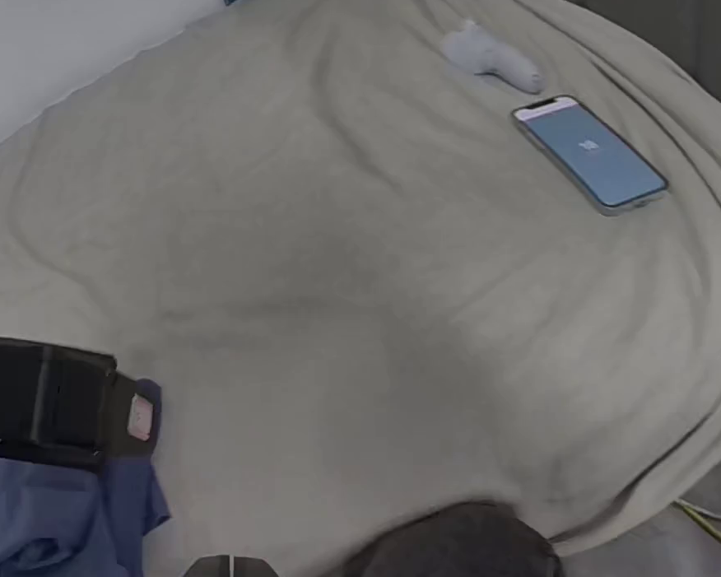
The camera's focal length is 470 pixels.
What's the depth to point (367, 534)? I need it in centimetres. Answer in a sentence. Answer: I'd estimate 22.9 cm.
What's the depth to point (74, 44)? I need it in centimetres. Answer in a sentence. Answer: I'd estimate 95.4 cm.
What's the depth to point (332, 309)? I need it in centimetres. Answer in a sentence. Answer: I'd estimate 31.9 cm.
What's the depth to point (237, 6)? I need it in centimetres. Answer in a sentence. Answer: I'd estimate 95.3 cm.
